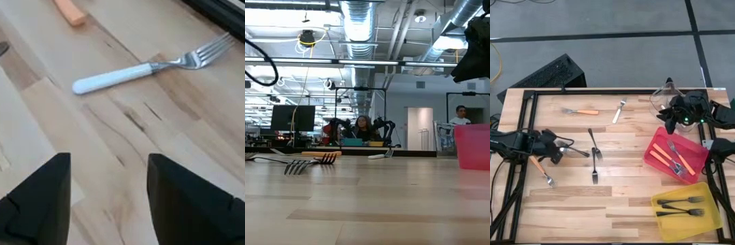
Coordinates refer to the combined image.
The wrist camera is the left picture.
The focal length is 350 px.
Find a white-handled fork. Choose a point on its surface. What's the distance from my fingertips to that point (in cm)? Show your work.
Where the fingertips would meet: at (110, 169), depth ≈ 10.9 cm
White-handled fork: at (142, 74), depth ≈ 37.0 cm
Forward = object depth - fingertip depth = 37.0 - 10.9 = 26.1 cm
Right of the fingertips ≈ 5.9 cm
Down from the fingertips ≈ -5.6 cm
Straight-line distance = √(forward² + right² + down²) = √(26.1² + 5.9² + (-5.6)²) = 27.3 cm
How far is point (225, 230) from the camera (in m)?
0.062
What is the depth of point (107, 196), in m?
0.308
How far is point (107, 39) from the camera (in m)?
0.417
